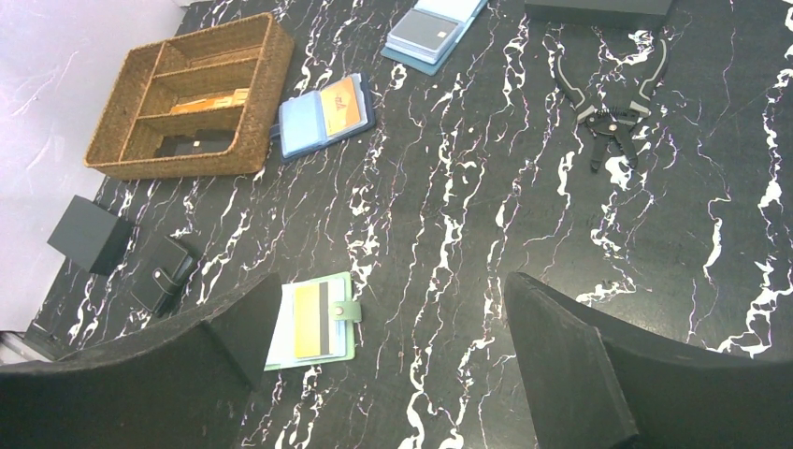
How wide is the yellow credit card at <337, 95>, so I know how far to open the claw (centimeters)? I'd put it at 5.3 cm.
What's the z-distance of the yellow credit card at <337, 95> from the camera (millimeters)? Estimated at 595 mm.
